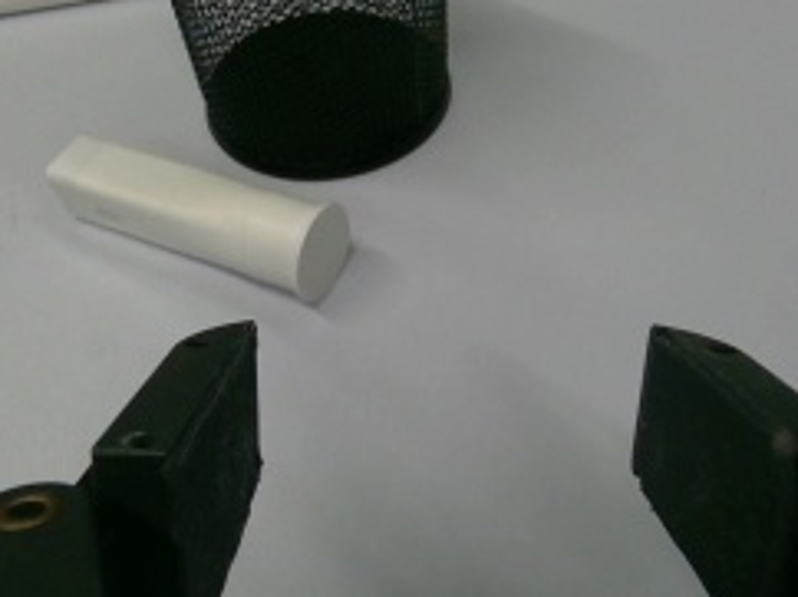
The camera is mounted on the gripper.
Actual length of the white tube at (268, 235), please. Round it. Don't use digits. Nine centimetres
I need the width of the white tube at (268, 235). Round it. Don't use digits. Two centimetres
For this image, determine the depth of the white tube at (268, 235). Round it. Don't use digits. Eighteen centimetres
